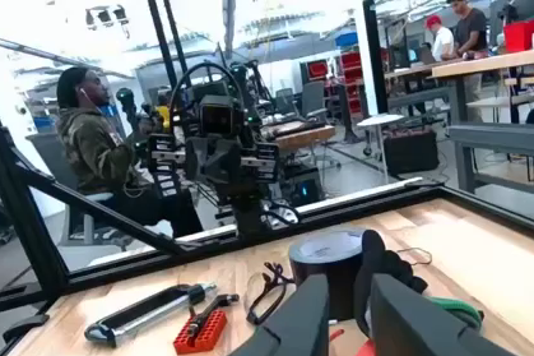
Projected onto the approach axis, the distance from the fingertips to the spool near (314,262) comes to 0.304 meters.
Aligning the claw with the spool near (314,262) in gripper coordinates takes 0.005 meters to the left and 0.135 meters down.
